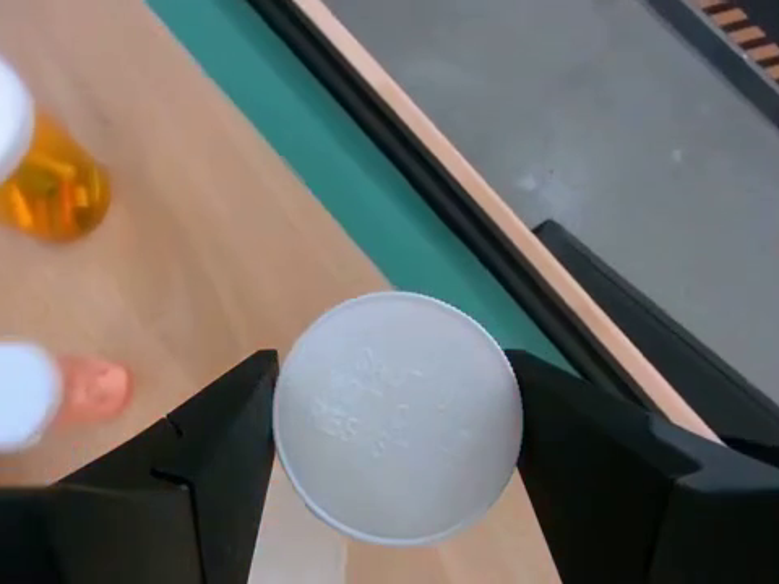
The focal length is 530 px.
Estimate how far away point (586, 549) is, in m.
0.077
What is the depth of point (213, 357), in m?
0.196
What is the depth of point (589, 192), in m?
1.223
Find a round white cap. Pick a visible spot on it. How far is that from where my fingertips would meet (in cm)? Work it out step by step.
Where the fingertips would meet: pixel (405, 382), depth ≈ 10.9 cm
Round white cap: pixel (5, 380), depth ≈ 13.3 cm
Ahead = object depth − fingertip depth = 13.3 − 10.9 = 2.4 cm
Right of the fingertips ≈ -9.9 cm
Down from the fingertips ≈ 0.4 cm
Distance = √(ahead² + right² + down²) = √(2.4² + (-9.9)² + 0.4²) = 10.2 cm
